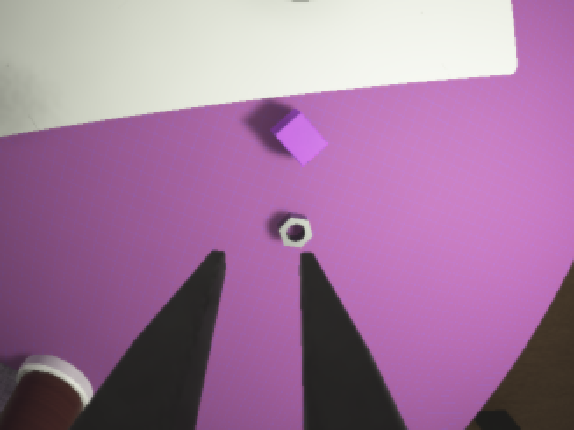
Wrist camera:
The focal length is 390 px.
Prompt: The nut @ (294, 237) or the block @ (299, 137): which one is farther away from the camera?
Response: nut

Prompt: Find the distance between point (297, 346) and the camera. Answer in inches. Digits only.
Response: 15.4

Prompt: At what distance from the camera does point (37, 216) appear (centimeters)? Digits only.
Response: 31.1

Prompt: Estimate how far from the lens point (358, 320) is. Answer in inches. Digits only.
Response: 15.4

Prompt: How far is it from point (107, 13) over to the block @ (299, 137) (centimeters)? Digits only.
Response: 18.5

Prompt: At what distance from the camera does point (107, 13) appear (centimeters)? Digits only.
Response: 26.1

